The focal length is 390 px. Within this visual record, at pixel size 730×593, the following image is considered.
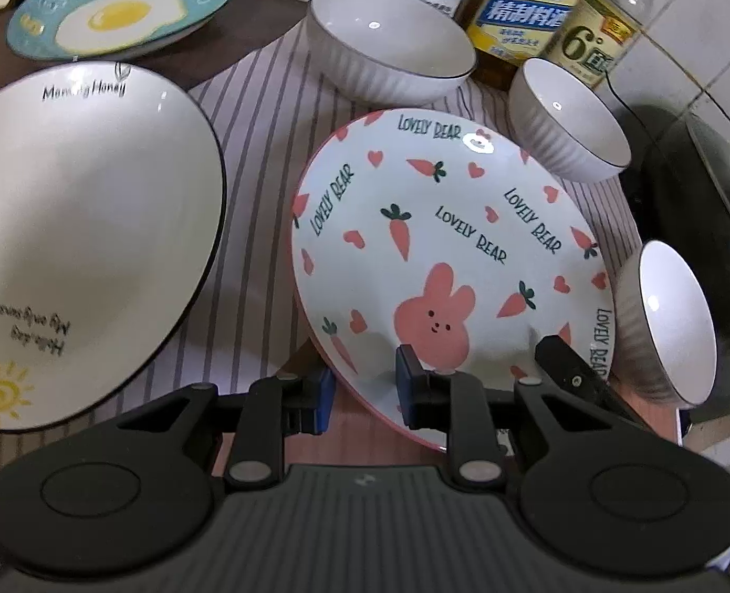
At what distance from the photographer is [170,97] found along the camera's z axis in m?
0.172

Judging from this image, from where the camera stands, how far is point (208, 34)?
0.237 metres

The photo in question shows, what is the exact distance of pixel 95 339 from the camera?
0.470ft

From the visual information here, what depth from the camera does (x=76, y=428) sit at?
0.429 feet

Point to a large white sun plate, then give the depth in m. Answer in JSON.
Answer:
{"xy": [70, 237], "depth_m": 0.158}

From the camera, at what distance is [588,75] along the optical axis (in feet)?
0.958

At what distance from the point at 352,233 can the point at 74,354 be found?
0.150 m

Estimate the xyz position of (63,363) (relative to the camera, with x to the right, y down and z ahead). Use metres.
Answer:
(-0.131, 0.032, 0.132)

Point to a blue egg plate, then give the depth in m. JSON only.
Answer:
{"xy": [117, 11], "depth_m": 0.213}

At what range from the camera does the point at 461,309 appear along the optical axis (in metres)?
0.209

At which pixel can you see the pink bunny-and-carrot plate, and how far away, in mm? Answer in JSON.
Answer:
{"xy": [453, 268], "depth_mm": 216}

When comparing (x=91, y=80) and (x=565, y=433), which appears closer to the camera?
(x=565, y=433)

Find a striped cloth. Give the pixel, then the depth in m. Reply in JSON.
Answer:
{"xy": [259, 153], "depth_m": 0.212}

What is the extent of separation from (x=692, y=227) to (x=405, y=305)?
0.314 meters

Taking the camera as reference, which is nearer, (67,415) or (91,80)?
(67,415)

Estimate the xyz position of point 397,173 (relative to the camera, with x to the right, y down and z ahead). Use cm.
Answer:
(1.9, -7.3, 22.4)

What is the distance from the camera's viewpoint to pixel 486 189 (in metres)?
0.245

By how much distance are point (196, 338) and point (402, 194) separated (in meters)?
0.139

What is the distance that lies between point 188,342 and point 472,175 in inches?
7.83

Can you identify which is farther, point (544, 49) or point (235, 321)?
point (544, 49)

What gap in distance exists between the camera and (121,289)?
159mm
